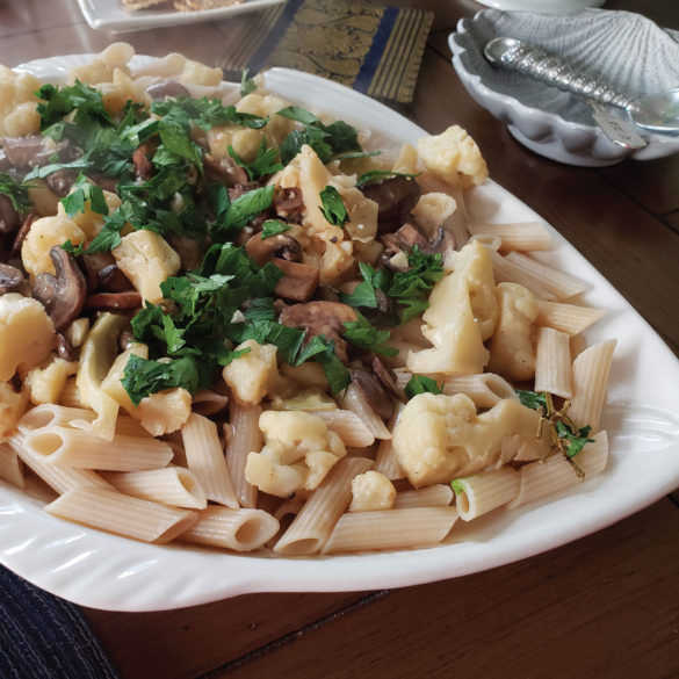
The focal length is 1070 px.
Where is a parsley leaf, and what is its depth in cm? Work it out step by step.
Position in the image: (333, 207)
Edge pixels: (325, 187), (341, 225)
Size in the image = √((341 - 325)² + (225 - 187)²) = 41 px
True size ≈ 1.7 cm
Distance from the camera = focal length · true size / size in the image = 1070 · 1.7 / 41 = 44.4 cm
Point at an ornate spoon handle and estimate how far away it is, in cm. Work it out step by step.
Position in the image: (549, 71)
Edge pixels: (486, 44), (630, 105)
Size in the image = √((630 - 486)² + (105 - 44)²) = 156 px
True size ≈ 8.9 cm
Distance from the camera = focal length · true size / size in the image = 1070 · 8.9 / 156 = 61.0 cm
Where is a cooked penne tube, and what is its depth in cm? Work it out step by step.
Position in the image: (122, 514)
Edge pixels: (50, 503), (190, 526)
Size in the image = √((190 - 50)² + (526 - 503)²) = 142 px
True size ≈ 4.8 cm
Distance from the camera = focal length · true size / size in the image = 1070 · 4.8 / 142 = 36.2 cm
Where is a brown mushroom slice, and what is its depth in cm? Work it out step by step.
Position in the image: (62, 289)
Edge pixels: (58, 245), (62, 329)
Size in the image = √((62 - 58)² + (329 - 245)²) = 84 px
True size ≈ 3.1 cm
Distance from the camera = focal length · true size / size in the image = 1070 · 3.1 / 84 = 39.5 cm
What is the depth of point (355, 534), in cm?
36.7
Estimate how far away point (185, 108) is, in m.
0.481
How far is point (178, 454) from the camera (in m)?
0.390
